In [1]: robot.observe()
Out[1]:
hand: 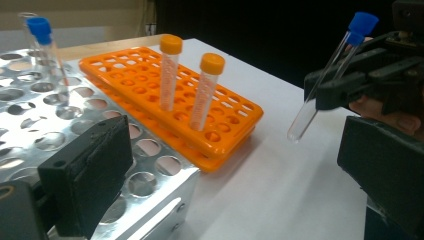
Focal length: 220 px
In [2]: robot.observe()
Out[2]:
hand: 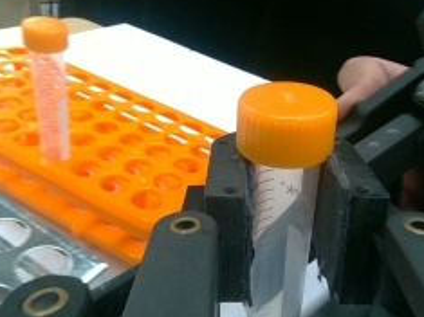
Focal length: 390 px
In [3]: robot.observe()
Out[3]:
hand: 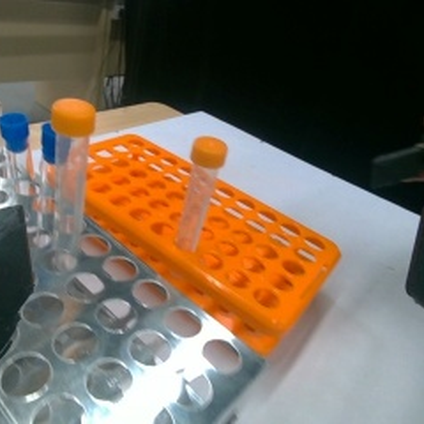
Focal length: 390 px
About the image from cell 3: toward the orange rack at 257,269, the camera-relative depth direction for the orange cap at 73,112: farther
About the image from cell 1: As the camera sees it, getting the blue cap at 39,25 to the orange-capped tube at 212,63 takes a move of 15 cm right, 3 cm down and 0 cm forward.
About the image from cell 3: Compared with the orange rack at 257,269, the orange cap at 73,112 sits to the left in the photo.
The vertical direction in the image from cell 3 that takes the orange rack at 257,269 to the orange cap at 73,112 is up.
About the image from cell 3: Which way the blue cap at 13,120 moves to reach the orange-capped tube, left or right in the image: right.
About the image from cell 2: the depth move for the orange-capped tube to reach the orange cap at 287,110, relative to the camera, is closer
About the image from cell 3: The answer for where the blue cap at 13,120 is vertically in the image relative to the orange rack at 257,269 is up.
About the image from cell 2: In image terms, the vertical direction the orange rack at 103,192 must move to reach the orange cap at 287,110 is up.
